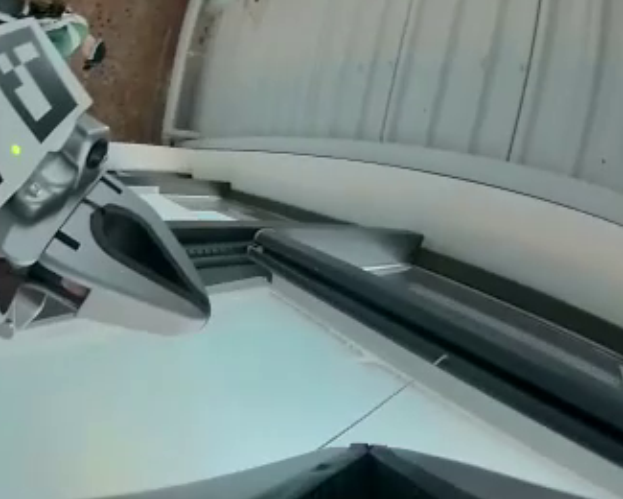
Question: Pixel (169, 85) is further than pixel (181, 271) by how much, in centimetres?
Answer: 303.9 cm

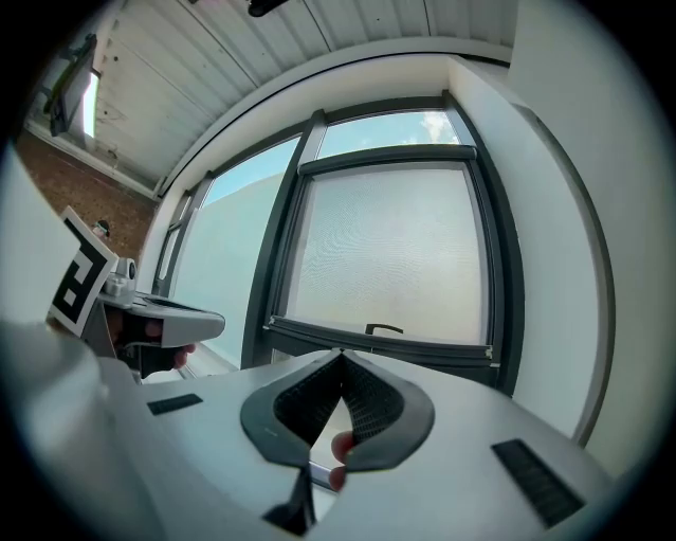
Question: Pixel (218, 217) is further than pixel (438, 371) by how much, in centimetres?
Answer: 77.4 cm

